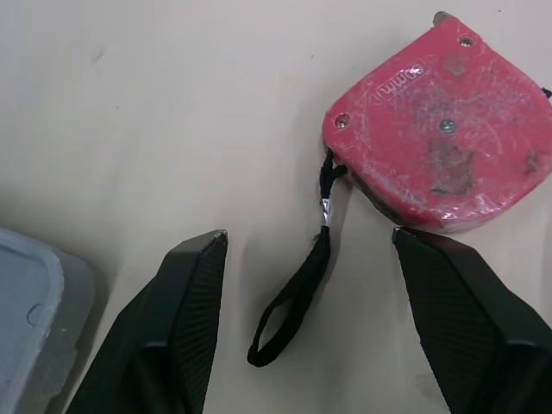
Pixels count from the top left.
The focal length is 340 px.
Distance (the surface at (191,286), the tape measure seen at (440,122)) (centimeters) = 8
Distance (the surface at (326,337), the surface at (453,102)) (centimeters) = 8
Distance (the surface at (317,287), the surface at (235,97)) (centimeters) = 8
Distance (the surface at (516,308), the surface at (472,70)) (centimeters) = 7
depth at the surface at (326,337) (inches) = 4
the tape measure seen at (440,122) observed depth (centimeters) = 10
